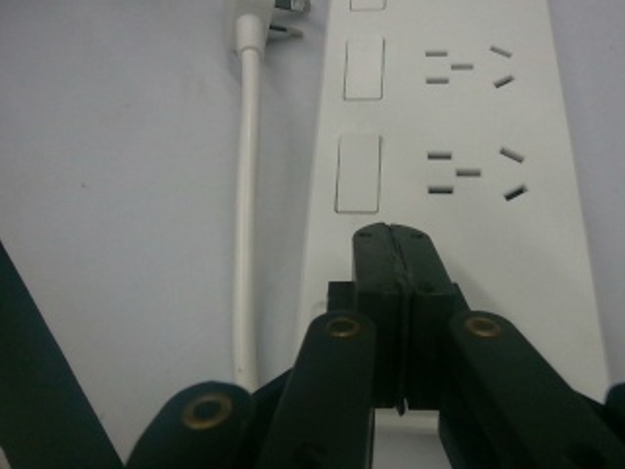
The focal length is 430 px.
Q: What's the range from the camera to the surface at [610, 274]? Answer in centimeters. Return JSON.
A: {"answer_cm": 13.6}
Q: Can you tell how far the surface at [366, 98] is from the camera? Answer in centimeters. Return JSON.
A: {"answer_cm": 14.8}
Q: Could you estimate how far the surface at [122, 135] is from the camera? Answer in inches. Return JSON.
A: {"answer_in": 7.6}
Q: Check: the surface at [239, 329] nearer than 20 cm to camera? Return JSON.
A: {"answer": true}
